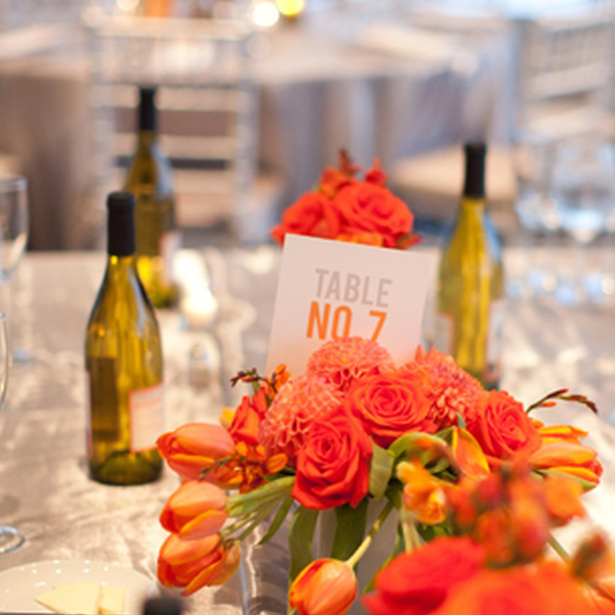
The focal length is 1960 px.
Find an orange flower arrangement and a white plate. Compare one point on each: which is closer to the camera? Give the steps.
Orange flower arrangement: pixel (367, 462), depth ≈ 148.8 cm
White plate: pixel (47, 577), depth ≈ 166.7 cm
Comparison: 148.8 < 166.7
Closer: orange flower arrangement
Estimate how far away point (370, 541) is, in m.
1.528
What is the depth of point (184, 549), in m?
1.520
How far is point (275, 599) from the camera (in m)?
1.622
